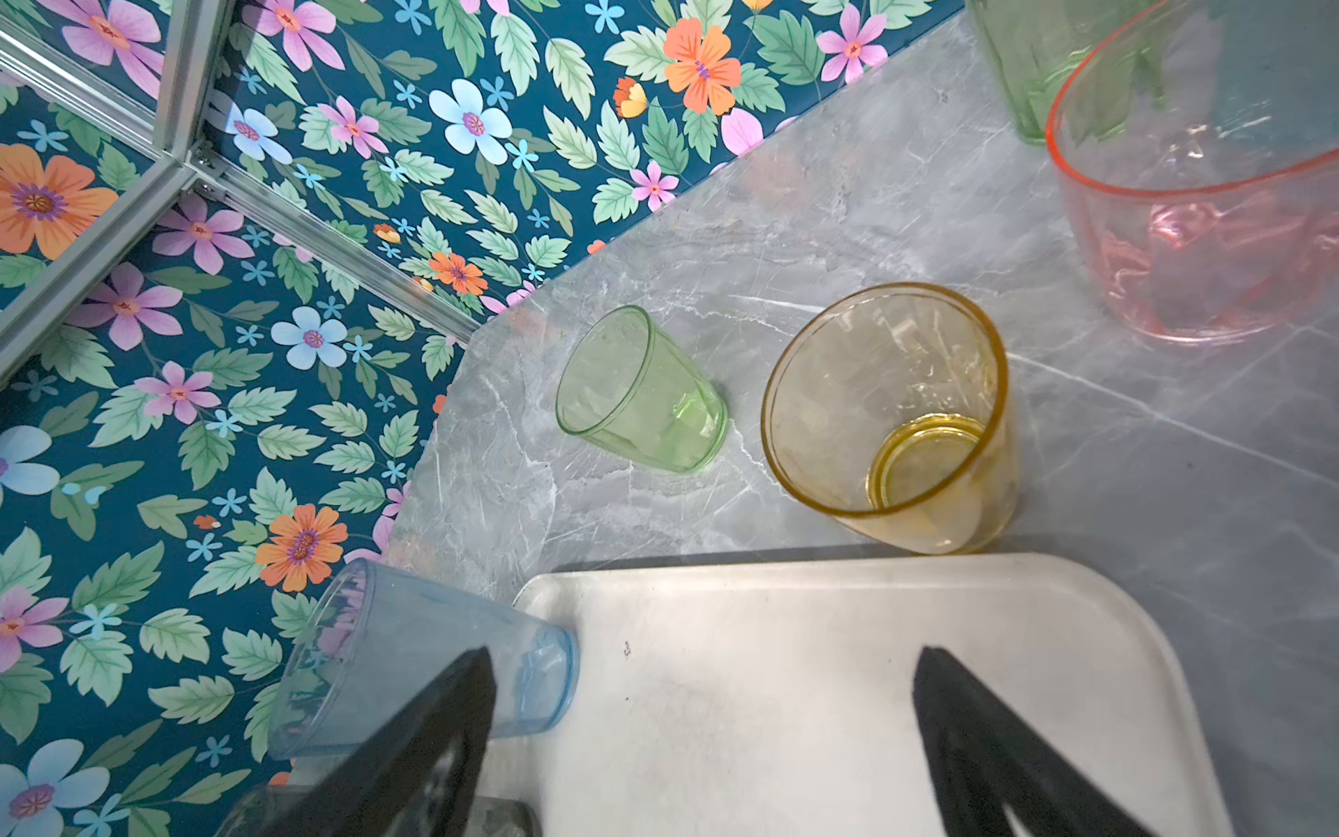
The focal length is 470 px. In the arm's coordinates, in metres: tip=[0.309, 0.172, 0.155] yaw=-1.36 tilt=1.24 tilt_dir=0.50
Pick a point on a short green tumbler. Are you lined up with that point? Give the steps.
Short green tumbler: pixel (636, 392)
Spot straight below the gripper: (932, 728)
Error right in the picture ~ -0.084 m
Error up in the picture ~ 0.145 m
Picture right, in the arm's axes = (cos(yaw), sin(yaw)) = (cos(-1.36), sin(-1.36)) = (0.209, -0.978)
Picture up, in the arm's axes = (-sin(yaw), cos(yaw)) = (0.978, 0.209)
Move = error right * picture right + error up * picture up = -0.084 * (0.209, -0.978) + 0.145 * (0.978, 0.209) = (0.124, 0.112) m
Target = tip + move = (0.309, 0.172) + (0.124, 0.112) = (0.433, 0.284) m
Length of the move = sqrt(0.124**2 + 0.112**2) = 0.167 m
Lined up (within 0.02 m)? 0.167 >= 0.02, so no
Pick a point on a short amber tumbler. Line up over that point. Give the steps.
Short amber tumbler: pixel (890, 413)
Spot straight below the gripper: (932, 728)
Error right in the picture ~ 0.024 m (measured in the arm's xy plane; from this camera angle, the point appears left of the landing spot)
Error up in the picture ~ 0.118 m
Picture right, in the arm's axes = (cos(yaw), sin(yaw)) = (cos(-1.36), sin(-1.36)) = (0.209, -0.978)
Picture up, in the arm's axes = (-sin(yaw), cos(yaw)) = (0.978, 0.209)
Move = error right * picture right + error up * picture up = 0.024 * (0.209, -0.978) + 0.118 * (0.978, 0.209) = (0.120, 0.001) m
Target = tip + move = (0.309, 0.172) + (0.120, 0.001) = (0.429, 0.173) m
Length of the move = sqrt(0.120**2 + 0.001**2) = 0.120 m
Already lined up (within 0.02 m)? 0.120 >= 0.02, so no
